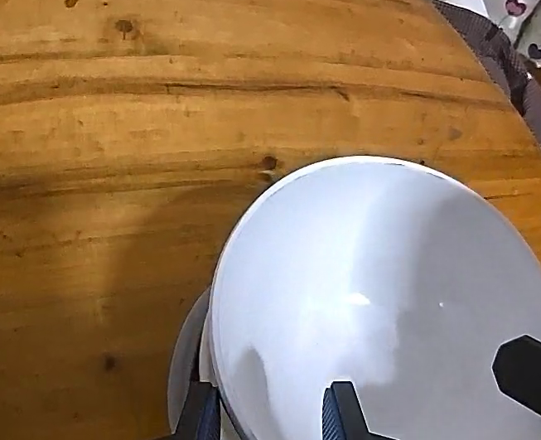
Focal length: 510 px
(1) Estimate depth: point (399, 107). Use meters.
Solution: 0.351 m
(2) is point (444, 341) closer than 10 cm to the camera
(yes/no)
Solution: no
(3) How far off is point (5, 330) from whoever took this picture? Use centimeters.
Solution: 18.6 cm
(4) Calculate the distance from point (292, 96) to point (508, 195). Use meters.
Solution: 0.167 m
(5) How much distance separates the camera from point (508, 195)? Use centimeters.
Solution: 33.8 cm
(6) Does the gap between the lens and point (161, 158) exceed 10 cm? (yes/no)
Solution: yes
